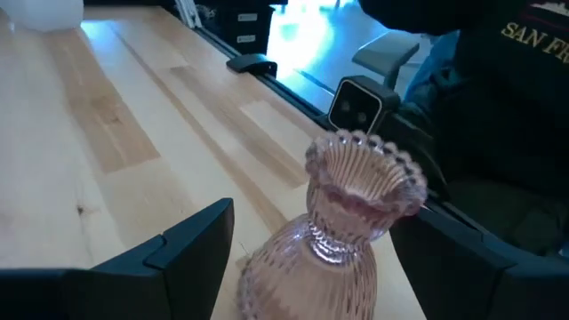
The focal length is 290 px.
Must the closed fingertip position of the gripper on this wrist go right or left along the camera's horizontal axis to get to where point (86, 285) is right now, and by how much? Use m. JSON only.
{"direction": "left", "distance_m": 0.038}

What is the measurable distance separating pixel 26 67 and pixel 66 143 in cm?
14.0

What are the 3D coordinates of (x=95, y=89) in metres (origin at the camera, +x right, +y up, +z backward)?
(-0.180, 0.070, -0.269)

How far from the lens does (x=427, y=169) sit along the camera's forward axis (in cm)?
23.2

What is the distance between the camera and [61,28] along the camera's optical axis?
353mm

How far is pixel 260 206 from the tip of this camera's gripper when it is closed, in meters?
0.09

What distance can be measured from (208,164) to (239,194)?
38 millimetres

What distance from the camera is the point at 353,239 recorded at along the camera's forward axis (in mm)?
96

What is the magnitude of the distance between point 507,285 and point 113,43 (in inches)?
16.89

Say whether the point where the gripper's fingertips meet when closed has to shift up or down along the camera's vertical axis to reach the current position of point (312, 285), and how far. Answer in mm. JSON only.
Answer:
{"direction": "down", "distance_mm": 28}

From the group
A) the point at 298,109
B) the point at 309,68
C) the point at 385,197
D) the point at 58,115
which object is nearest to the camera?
the point at 385,197

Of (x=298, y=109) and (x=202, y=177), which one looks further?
(x=298, y=109)

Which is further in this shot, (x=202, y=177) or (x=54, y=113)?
(x=54, y=113)

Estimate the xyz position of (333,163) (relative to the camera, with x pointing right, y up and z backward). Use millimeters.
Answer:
(16, 0, -98)

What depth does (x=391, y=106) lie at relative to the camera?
0.23 meters

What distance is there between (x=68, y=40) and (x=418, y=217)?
423 mm

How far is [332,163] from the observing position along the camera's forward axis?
98 mm

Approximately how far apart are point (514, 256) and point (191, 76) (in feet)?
1.06

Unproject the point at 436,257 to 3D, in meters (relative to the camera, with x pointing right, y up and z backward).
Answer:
(0.041, -0.026, -0.078)

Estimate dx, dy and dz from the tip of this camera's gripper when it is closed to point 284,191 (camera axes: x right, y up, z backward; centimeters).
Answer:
(-1.2, -0.1, -9.9)

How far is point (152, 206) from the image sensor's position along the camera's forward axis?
18.0 centimetres

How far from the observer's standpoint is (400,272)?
17.3cm

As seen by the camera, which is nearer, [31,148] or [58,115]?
[31,148]

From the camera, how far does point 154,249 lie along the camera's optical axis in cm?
6.7

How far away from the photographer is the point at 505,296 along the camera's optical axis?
0.06 m

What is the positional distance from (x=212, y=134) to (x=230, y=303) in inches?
5.64

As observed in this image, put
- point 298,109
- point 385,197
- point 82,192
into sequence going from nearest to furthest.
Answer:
point 385,197 → point 82,192 → point 298,109
